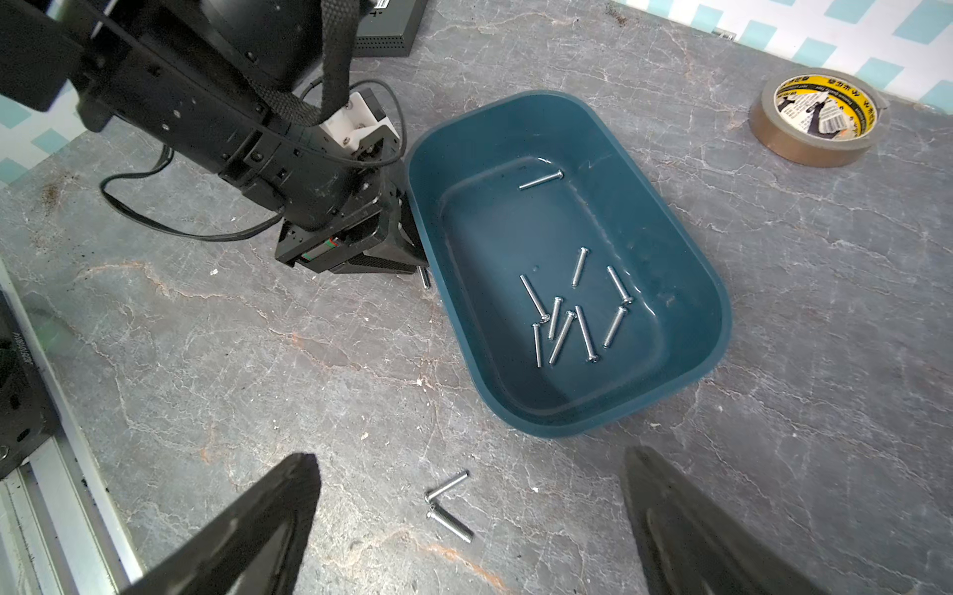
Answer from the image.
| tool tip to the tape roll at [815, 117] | 43.8 centimetres |
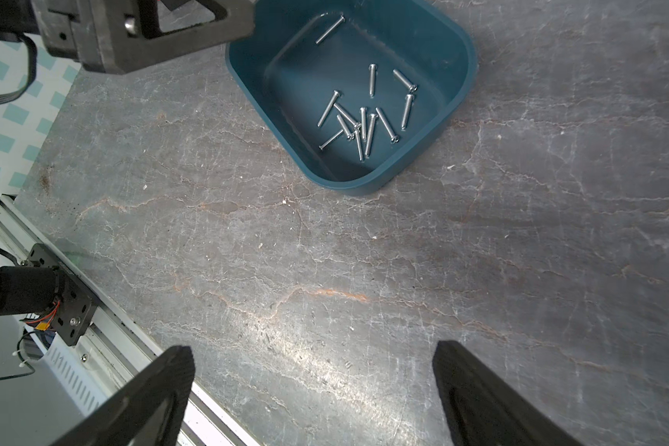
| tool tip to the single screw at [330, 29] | 35.5 centimetres |
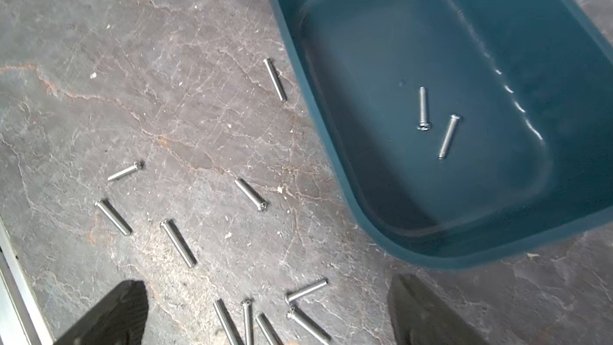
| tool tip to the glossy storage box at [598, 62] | 22.2 centimetres |
